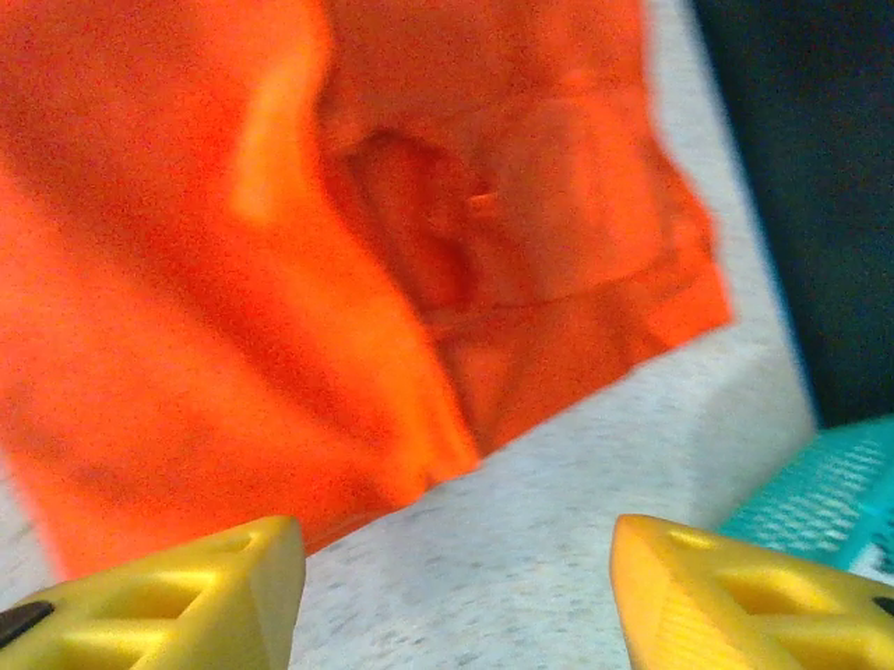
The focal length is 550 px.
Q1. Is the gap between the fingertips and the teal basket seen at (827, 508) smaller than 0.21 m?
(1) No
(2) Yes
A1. 1

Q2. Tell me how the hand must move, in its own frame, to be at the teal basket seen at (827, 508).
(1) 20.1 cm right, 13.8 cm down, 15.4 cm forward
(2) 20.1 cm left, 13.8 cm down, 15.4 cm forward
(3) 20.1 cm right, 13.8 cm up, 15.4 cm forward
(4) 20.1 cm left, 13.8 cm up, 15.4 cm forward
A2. 1

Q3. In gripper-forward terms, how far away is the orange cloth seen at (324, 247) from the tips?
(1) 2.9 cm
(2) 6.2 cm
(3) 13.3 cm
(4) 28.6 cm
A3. 3

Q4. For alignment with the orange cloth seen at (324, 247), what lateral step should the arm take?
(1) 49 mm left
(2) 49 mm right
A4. 1

